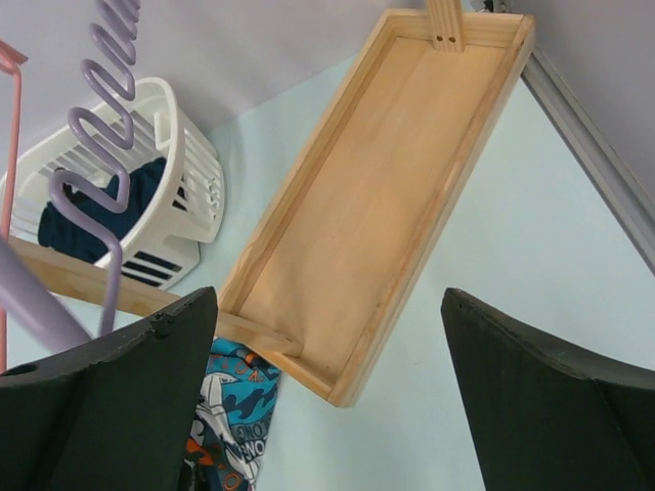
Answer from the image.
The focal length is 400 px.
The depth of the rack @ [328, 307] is 55.1 centimetres.
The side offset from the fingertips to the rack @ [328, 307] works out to 0.4 centimetres to the left.
